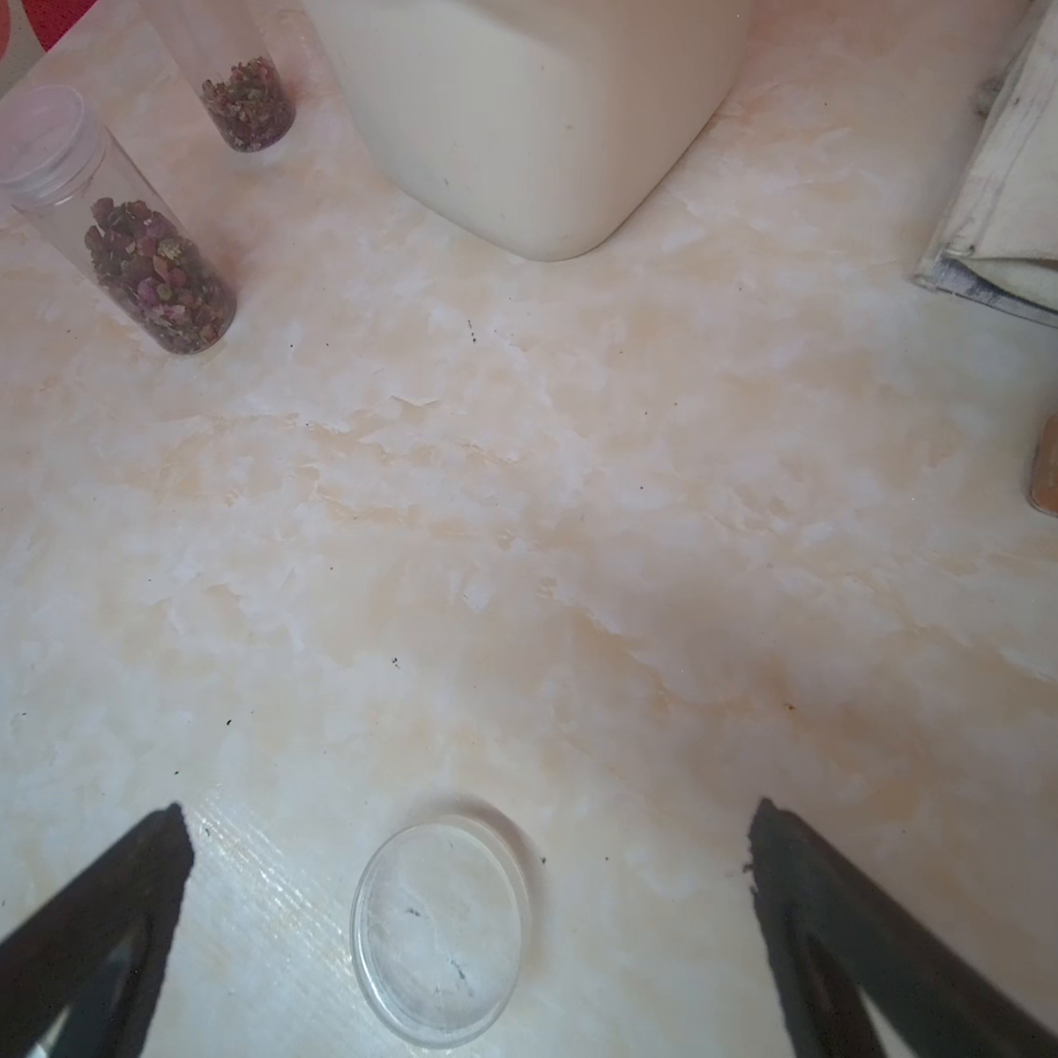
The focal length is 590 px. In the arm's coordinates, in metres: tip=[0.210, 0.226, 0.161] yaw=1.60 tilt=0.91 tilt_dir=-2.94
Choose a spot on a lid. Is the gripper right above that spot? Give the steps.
Lid: pixel (442, 932)
Spot straight below the gripper: (550, 820)
Error right in the picture ~ -0.043 m
Error up in the picture ~ -0.037 m
Picture right, in the arm's axes = (cos(yaw), sin(yaw)) = (cos(1.60), sin(1.60)) = (-0.029, 1.000)
Picture up, in the arm's axes = (-sin(yaw), cos(yaw)) = (-1.000, -0.029)
Move = error right * picture right + error up * picture up = -0.043 * (-0.029, 1.000) + (-0.037) * (-1.000, -0.029) = (0.038, -0.042) m
Goal = tip + move = (0.210, 0.226) + (0.038, -0.042) = (0.248, 0.184) m
Length of the move = sqrt(0.038**2 + (-0.042)**2) = 0.057 m
Lined up (within 0.02 m)? 0.057 >= 0.02, so no
